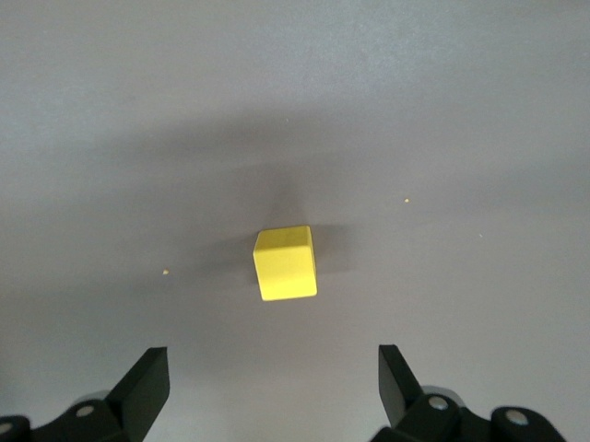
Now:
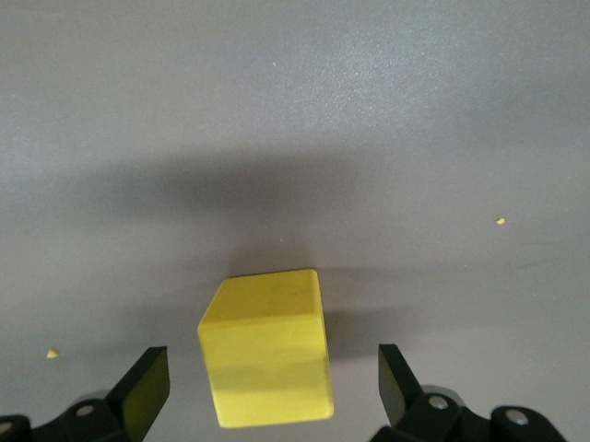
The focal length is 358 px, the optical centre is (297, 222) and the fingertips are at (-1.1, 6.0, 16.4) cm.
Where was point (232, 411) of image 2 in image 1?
[269, 292]
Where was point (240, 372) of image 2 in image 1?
[272, 273]
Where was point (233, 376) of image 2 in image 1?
[269, 275]
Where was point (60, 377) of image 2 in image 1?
[172, 289]
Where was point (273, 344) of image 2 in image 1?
[288, 259]
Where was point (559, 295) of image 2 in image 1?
[439, 239]
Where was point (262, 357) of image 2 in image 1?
[283, 266]
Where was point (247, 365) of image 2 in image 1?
[276, 269]
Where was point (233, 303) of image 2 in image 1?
[267, 241]
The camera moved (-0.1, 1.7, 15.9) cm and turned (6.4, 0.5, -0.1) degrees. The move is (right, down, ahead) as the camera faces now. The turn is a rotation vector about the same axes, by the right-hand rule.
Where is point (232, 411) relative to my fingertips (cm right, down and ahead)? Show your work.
Same point in image 1: (269, 292)
Lens distortion: small
Without the rotation = (269, 292) rotated by (-6.4, -0.5, 0.1) degrees = (265, 335)
Disparity in y = 335 - 411 = -76 px
Pixels from centre = 335 - 222 = 113 px
Depth = (focal length · move down - pixels from centre · move ahead) / disparity = (358 · 1.7 - 113 · 15.9) / (-76) = (608.6 - 1796.7) / (-76) = -1188.1 / (-76) = 15.6 cm
Right of the camera = (x - centre x) · depth / focal length = (232 - 297) · 15.6 / 358 = -2.8 cm
Down from the camera = (y - centre y) · depth / focal length = (411 - 222) · 15.6 / 358 = 8.2 cm
From the fingertips = (right, down, depth) - fingertips = (-2.8, 8.2, 15.6) - (-1.1, 6.0, 16.4) = (-1.7, 2.2, -0.8) cm
If I closed now, would that point be between the fingertips? no
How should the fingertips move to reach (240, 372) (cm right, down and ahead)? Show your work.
Same point in image 1: (272, 273)
Lens distortion: small
Without the rotation = (272, 273) rotated by (-6.4, -0.5, 0.1) degrees = (268, 315)
Disparity in y = 315 - 372 = -57 px
Pixels from centre = 315 - 222 = 93 px
Depth = (focal length · move down - pixels from centre · move ahead) / disparity = (358 · 1.7 - 93 · 15.9) / (-57) = (608.6 - 1478.7) / (-57) = -870.1 / (-57) = 15.3 cm
Right of the camera = (x - centre x) · depth / focal length = (240 - 297) · 15.3 / 358 = -2.4 cm
Down from the camera = (y - centre y) · depth / focal length = (372 - 222) · 15.3 / 358 = 6.4 cm
From the fingertips = (right, down, depth) - fingertips = (-2.4, 6.4, 15.3) - (-1.1, 6.0, 16.4) = (-1.3, 0.4, -1.1) cm
If I closed now, would that point be between the fingertips? yes
